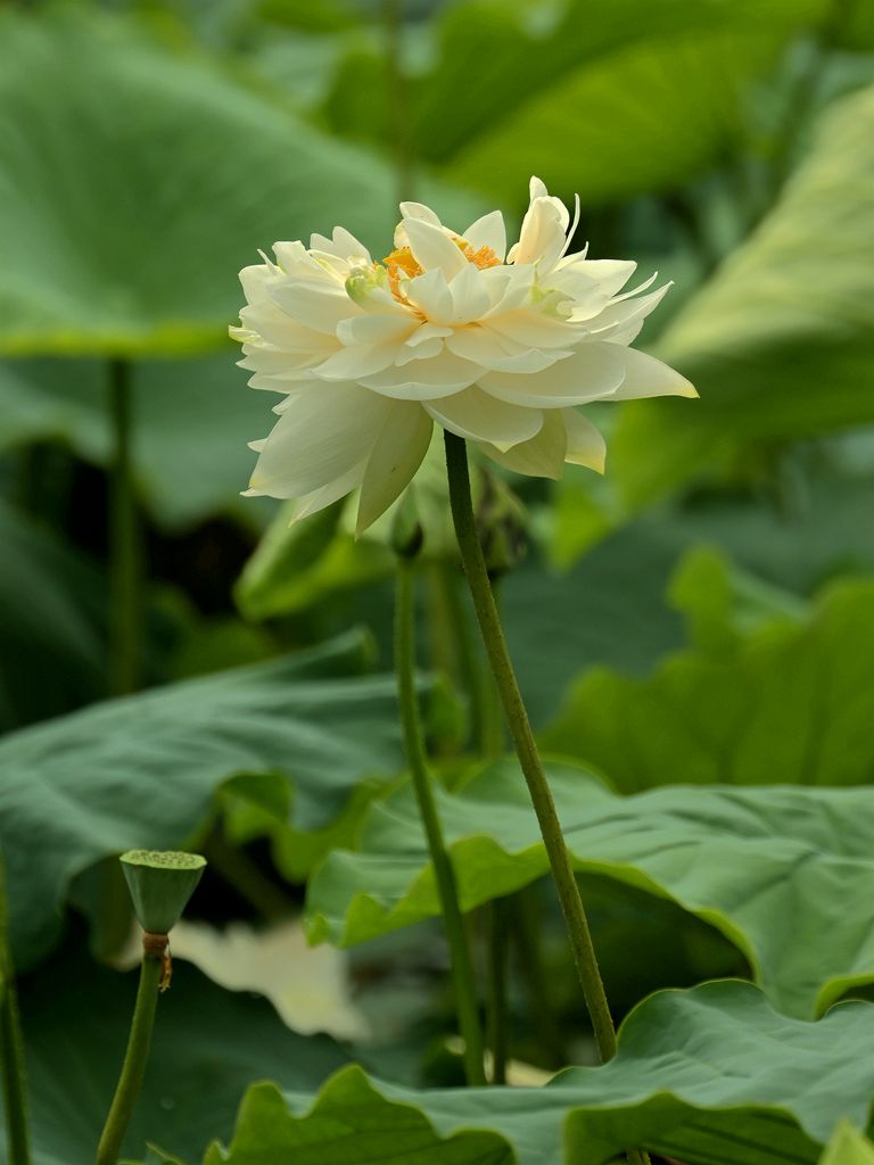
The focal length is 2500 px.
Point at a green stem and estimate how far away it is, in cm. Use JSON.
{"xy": [526, 751], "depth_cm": 109.3}
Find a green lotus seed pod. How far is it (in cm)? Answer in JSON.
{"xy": [161, 885], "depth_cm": 113.0}
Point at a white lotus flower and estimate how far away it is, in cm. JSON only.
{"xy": [437, 353], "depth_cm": 105.3}
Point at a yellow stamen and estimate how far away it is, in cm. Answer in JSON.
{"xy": [414, 269], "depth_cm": 112.9}
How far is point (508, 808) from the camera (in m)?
1.66
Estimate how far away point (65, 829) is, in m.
1.63
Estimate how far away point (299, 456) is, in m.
1.08
